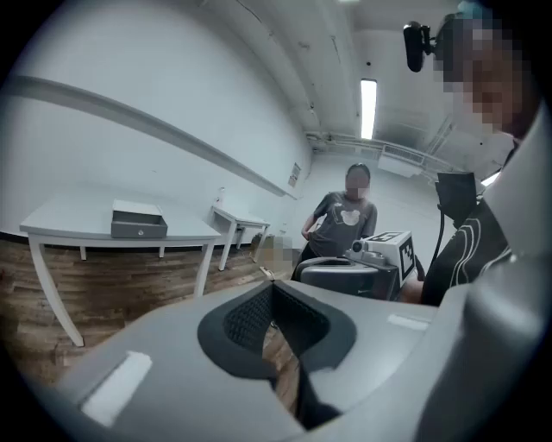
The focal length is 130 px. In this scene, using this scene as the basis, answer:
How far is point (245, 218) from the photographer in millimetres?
1637

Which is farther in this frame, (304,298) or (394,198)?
(394,198)

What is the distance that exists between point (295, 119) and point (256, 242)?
2.676 meters

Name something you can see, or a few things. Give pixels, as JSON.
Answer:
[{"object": "box", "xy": [139, 224]}]

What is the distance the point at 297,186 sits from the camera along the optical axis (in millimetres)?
3248

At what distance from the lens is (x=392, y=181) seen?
96.98 inches

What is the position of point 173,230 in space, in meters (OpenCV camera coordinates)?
(-0.515, 0.048, 0.557)

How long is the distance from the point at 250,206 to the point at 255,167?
743 millimetres

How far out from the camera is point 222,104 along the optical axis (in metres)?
1.146

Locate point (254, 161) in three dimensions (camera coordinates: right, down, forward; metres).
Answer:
(-0.326, -0.917, 1.887)

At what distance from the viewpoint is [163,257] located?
1.262m

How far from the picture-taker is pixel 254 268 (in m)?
2.009

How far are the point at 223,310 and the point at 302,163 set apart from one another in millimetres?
3389

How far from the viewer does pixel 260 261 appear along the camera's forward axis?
2316mm

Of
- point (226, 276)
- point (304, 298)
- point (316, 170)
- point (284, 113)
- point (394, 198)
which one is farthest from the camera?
point (316, 170)

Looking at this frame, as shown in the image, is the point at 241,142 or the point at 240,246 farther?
the point at 240,246

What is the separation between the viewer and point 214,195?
1708mm

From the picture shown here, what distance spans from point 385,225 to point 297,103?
124.66 inches
